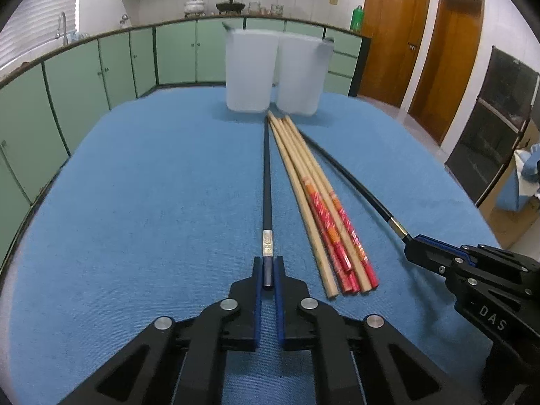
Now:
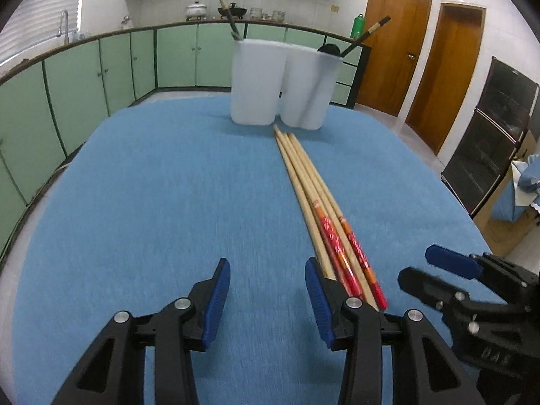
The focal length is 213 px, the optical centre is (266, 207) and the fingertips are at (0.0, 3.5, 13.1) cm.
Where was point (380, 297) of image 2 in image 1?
[371, 274]
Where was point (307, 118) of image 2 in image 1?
[301, 104]
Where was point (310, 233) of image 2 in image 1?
[301, 210]
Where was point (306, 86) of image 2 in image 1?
[298, 73]
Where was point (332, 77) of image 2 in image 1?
[324, 64]
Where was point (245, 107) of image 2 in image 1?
[240, 95]
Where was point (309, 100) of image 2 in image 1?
[303, 87]
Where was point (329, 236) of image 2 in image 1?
[319, 212]
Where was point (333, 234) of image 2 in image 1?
[323, 210]
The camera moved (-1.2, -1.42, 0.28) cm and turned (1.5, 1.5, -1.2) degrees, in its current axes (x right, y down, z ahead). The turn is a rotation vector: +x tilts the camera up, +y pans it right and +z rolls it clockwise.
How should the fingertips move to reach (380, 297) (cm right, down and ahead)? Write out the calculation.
Same point in image 1: (371, 274)
Lens distortion: too large to triangulate
Depth by eye ≈ 12.5 cm
Right of the camera ≈ 8.1 cm
Down from the camera ≈ 6.4 cm
Offset = (right, down, depth) - fingertips = (8.1, 6.4, 12.5) - (0.0, 3.5, 13.1) = (8.1, 2.9, -0.6) cm
Between the fingers? no
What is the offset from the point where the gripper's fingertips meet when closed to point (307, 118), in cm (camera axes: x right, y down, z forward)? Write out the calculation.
Same point in image 1: (301, 104)
Lens distortion: too large to triangulate
Depth by eye ≈ 28.9 cm
Right of the camera ≈ 6.0 cm
Down from the camera ≈ -13.0 cm
Offset = (right, down, depth) - fingertips = (6.0, -13.0, 28.9) - (0.0, 3.5, 13.1) = (6.0, -16.5, 15.8) cm
Between the fingers? no
